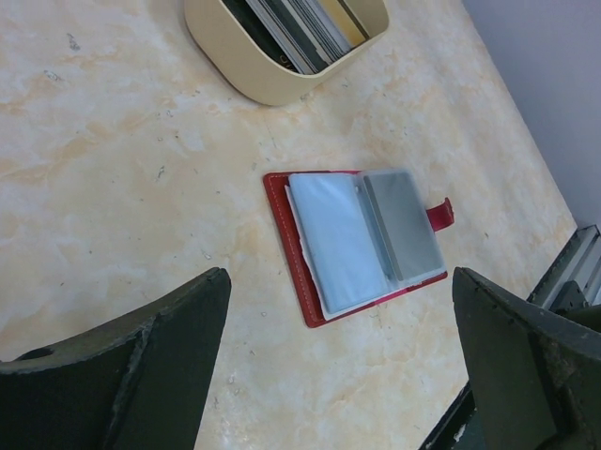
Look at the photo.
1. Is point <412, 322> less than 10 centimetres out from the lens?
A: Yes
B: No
B
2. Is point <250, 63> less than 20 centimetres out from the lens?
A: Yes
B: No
B
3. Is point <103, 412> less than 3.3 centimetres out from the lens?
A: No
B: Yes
A
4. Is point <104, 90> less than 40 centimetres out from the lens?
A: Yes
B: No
A
